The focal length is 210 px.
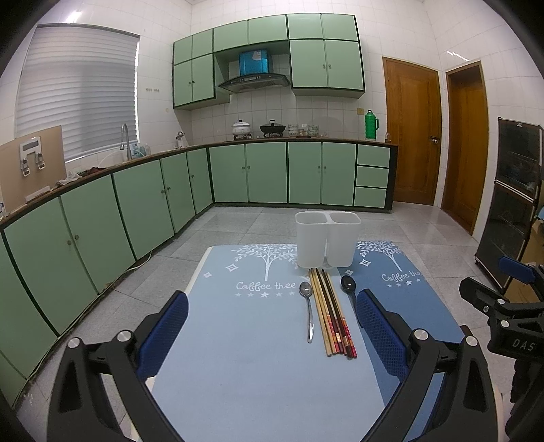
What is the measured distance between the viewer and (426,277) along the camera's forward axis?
110.4 cm

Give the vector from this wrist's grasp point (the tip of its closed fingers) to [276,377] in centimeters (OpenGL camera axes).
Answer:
(0.6, -18.2, -12.2)

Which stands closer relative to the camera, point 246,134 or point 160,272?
point 160,272

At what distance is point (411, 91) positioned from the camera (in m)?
1.78

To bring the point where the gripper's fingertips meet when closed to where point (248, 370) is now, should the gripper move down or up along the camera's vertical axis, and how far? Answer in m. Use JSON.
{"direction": "down", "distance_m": 0.178}

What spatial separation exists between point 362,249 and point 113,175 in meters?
1.46

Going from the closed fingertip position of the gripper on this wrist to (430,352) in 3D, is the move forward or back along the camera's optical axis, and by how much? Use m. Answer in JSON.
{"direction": "back", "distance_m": 0.080}

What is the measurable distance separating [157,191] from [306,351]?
1.63 meters

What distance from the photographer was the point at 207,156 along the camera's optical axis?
2.25 metres

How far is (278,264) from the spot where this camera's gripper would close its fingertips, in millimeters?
389

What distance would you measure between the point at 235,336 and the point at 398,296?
34.4 centimetres

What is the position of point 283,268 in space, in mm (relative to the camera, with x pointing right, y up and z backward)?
(27, -90, -503)

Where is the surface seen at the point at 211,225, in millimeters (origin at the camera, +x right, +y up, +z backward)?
(-595, 51, -2007)

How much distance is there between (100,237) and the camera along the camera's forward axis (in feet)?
3.29

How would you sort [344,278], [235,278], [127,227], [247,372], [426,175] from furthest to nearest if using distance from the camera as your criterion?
[426,175] > [127,227] > [235,278] > [344,278] > [247,372]

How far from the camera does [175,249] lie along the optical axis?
1.61 meters

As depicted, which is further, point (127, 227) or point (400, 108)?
point (400, 108)

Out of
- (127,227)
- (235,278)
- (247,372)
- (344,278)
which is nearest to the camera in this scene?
(247,372)

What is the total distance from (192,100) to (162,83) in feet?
1.64

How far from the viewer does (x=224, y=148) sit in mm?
2185

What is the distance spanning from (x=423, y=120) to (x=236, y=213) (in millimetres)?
2737

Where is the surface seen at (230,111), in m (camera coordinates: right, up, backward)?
(-0.572, 1.629, -2.462)

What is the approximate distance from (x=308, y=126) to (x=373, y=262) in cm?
192.6

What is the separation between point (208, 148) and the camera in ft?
7.27

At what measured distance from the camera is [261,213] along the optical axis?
224.1cm

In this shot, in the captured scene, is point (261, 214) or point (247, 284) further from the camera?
point (261, 214)

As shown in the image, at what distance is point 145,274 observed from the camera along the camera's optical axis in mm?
1287
